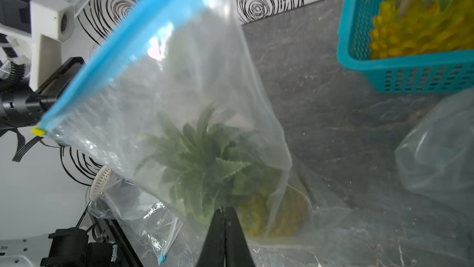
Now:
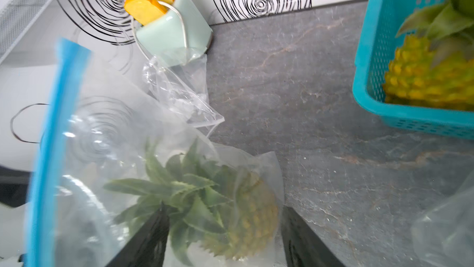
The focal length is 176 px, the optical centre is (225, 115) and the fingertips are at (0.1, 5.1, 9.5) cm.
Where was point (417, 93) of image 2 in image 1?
[395, 50]
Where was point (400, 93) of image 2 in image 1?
[381, 55]
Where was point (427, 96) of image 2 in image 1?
[404, 51]
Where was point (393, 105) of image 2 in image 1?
[372, 61]
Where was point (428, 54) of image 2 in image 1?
[396, 11]
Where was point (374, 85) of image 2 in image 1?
[356, 47]
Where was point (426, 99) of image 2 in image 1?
[403, 54]
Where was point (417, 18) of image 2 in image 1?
out of view
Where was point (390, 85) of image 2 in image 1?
[373, 52]
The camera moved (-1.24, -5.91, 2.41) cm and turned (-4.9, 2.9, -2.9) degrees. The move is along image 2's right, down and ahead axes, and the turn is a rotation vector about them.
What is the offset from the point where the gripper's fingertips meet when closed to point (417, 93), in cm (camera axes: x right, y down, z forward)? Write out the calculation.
In image 1: (395, 50)
Lens distortion: small, but non-square pixels can throw off triangulation
Depth: about 19.5 cm
Right of the camera: about 21.4 cm
Down from the camera: about -2.3 cm
Offset = (right, down, depth) - fingertips = (21.4, -2.3, 19.5) - (0.1, 5.1, 9.5) = (21.3, -7.4, 10.0) cm
Between the fingers? no
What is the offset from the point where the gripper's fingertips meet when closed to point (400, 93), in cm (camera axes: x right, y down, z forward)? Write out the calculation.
In image 1: (381, 55)
Lens distortion: small, but non-square pixels can throw off triangulation
Depth: about 21.3 cm
Right of the camera: about 21.3 cm
Down from the camera: about -2.4 cm
Offset = (right, down, depth) - fingertips = (21.3, -2.4, 21.3) - (0.1, 5.1, 9.5) = (21.2, -7.5, 11.8) cm
Between the fingers? no
